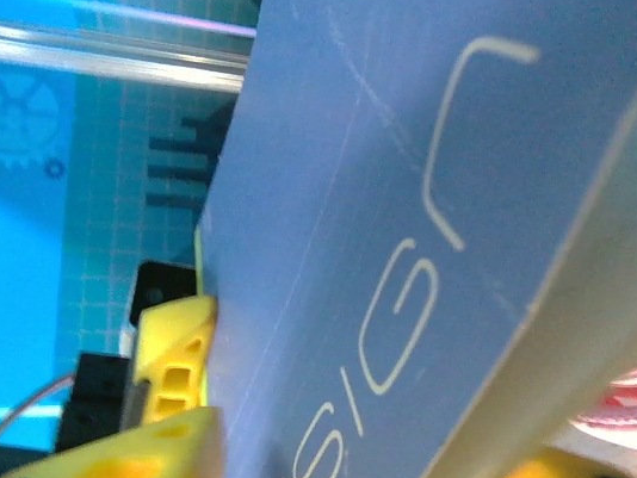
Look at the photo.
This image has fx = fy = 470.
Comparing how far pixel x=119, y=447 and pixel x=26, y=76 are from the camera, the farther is pixel x=26, y=76.
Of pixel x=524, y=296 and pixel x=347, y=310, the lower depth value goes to pixel x=524, y=296.
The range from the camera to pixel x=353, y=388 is 7.1 centimetres.
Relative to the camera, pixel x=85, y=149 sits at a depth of 65.9 centimetres.
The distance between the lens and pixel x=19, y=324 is 59.8 centimetres.
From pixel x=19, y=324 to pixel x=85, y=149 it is 25.8 centimetres.
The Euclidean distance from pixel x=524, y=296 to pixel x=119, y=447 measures 6.3 centimetres.
